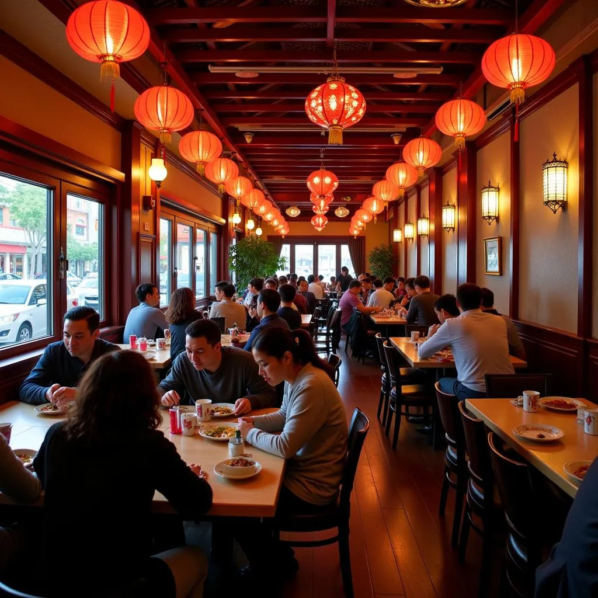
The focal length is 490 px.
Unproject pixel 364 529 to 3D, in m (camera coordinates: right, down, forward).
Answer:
(0.40, 1.40, 2.96)

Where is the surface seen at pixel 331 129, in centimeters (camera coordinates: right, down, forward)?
(29, -147, 423)

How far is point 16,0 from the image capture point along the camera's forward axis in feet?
9.97

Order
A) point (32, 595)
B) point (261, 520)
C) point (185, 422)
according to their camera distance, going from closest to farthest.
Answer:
point (32, 595)
point (261, 520)
point (185, 422)

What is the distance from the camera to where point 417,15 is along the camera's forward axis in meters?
4.25

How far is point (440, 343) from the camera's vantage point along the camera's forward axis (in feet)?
12.5

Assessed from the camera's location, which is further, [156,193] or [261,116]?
[261,116]

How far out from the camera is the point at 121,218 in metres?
5.55

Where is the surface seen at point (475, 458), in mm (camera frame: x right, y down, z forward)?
(845, 766, 2340)

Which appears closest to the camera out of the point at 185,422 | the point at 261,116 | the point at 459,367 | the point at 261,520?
the point at 261,520

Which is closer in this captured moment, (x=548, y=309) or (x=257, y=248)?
(x=548, y=309)

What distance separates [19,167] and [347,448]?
3269 mm

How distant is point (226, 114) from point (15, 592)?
7.37 meters

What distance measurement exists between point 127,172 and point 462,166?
4997 millimetres

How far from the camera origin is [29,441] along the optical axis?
2271 millimetres

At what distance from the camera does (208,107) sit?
6699 mm

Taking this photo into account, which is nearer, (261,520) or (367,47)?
(261,520)

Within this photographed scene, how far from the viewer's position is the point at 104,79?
9.77 ft

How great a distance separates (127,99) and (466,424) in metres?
4.49

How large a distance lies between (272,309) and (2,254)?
2.20 m

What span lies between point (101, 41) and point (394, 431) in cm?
369

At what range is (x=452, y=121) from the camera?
477 cm

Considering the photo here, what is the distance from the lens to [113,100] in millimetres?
2971
